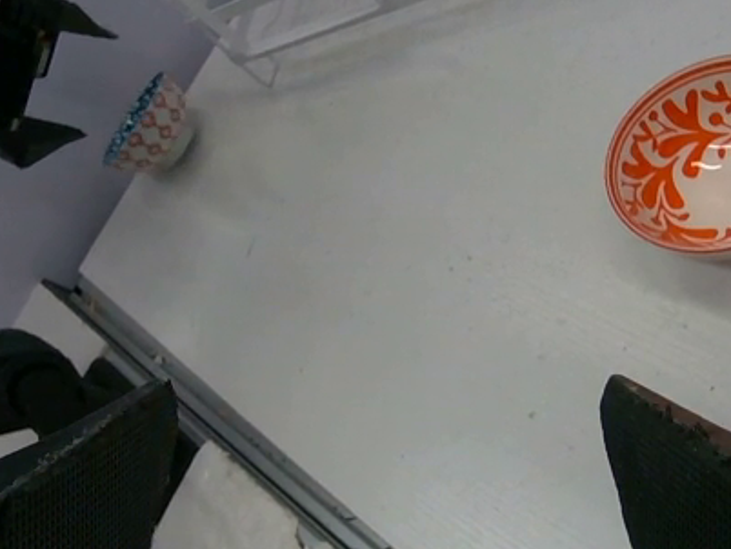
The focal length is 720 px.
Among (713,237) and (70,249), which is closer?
(713,237)

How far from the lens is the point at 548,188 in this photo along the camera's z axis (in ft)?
1.552

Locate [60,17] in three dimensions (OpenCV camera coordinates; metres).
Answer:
(-0.223, -0.189, 0.534)

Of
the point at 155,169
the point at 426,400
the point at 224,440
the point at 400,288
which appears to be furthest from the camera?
the point at 155,169

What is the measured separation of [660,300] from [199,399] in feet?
1.252

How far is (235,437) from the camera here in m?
0.557

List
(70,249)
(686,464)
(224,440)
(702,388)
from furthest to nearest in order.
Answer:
1. (70,249)
2. (224,440)
3. (702,388)
4. (686,464)

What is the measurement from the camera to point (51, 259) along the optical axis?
2.776ft

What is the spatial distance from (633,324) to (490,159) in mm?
172

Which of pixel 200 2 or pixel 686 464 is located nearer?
pixel 686 464

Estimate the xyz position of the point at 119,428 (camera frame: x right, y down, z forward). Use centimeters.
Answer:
(-4.0, 2.5, 11.7)

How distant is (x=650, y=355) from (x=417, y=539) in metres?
0.176

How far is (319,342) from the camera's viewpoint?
54.6 centimetres

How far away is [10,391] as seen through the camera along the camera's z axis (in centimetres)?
52.3

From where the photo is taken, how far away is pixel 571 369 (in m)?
0.412

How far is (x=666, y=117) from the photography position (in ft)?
1.280

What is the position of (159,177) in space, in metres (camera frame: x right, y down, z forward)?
(-0.226, -0.107, 0.796)

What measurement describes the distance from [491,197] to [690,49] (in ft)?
0.516

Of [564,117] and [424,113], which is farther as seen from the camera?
[424,113]

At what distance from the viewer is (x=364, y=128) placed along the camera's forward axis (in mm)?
614

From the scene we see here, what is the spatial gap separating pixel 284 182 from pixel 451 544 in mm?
360

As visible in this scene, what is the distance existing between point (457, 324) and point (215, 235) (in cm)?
30.1

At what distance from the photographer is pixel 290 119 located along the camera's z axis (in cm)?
68.8
